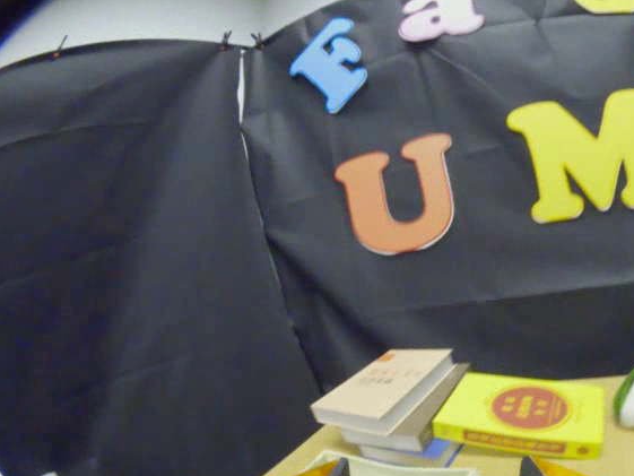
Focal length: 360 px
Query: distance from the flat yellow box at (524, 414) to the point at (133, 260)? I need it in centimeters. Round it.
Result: 99 centimeters
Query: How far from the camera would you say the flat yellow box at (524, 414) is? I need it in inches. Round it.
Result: 16 inches
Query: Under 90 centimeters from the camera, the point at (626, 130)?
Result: yes
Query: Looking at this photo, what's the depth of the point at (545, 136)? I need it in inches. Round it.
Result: 26 inches
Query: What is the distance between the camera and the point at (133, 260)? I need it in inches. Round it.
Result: 36 inches
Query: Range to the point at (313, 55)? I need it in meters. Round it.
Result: 1.05 meters
